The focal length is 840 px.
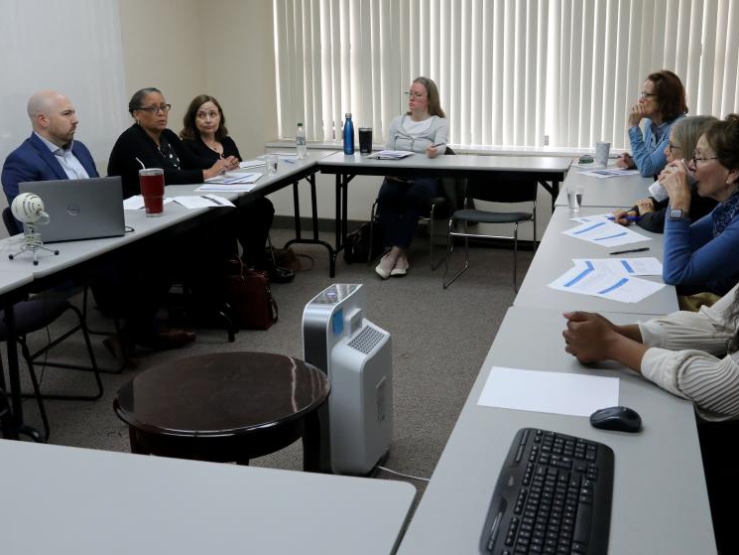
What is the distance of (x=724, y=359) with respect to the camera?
1728 mm

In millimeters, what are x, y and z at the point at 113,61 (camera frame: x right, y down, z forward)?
(-1708, -1444, 5649)

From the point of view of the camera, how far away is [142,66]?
602 centimetres

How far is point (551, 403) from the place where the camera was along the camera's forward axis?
69.9 inches

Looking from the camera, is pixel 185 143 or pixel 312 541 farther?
pixel 185 143

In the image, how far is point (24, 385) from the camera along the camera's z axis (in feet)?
12.9

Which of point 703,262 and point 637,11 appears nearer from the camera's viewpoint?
point 703,262

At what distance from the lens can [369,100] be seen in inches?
264

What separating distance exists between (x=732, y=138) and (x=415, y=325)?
226 centimetres

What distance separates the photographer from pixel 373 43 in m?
6.57

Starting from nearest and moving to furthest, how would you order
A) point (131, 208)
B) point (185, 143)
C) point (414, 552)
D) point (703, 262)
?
point (414, 552)
point (703, 262)
point (131, 208)
point (185, 143)

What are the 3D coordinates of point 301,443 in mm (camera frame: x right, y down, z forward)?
(-266, 646, 3286)

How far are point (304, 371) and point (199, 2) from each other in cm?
519

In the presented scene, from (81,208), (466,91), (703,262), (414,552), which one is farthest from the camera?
(466,91)

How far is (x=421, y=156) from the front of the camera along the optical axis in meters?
5.89

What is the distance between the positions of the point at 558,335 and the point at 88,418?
7.23 feet

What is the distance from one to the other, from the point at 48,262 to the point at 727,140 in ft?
7.96

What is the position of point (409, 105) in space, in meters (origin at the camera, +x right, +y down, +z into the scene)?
(0.29, -1.27, 6.23)

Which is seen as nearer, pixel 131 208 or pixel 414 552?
pixel 414 552

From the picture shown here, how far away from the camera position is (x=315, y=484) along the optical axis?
4.69ft

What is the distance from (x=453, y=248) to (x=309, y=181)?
4.16 feet

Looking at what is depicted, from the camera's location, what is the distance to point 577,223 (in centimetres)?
367

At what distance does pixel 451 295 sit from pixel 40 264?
8.98 ft
